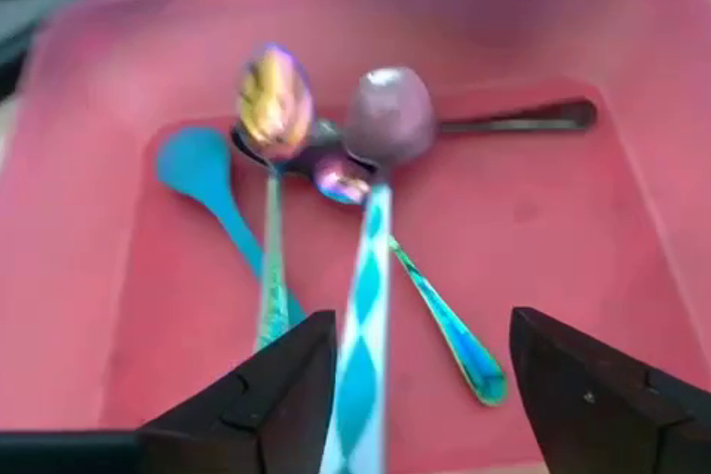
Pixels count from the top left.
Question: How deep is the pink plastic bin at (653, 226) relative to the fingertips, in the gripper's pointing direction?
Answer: Still 10.3 centimetres.

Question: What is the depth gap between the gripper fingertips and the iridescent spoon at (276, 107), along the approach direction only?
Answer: 11.5 centimetres forward.

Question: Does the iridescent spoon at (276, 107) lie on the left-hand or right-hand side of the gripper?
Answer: Looks like left.

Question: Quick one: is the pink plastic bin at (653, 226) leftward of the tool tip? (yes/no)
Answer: no

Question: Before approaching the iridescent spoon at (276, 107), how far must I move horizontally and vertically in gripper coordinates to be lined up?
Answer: You'd move 5.2 centimetres left and 3.9 centimetres up.

